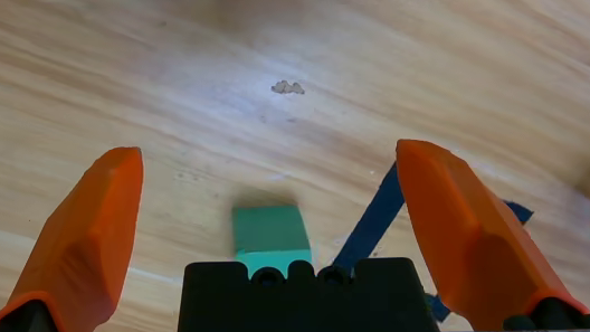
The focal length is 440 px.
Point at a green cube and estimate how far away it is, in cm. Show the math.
Pixel: (270, 235)
Edge pixels: (235, 243), (308, 239)
Size in pixels = √((308 − 235)² + (243 − 239)²) = 73 px
Real size ≈ 3.9 cm
Depth = focal length × real size / size in pixels = 440 × 3.9 / 73 = 23.5 cm
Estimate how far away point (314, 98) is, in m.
0.23
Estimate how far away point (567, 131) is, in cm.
24.9
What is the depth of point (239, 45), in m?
0.22
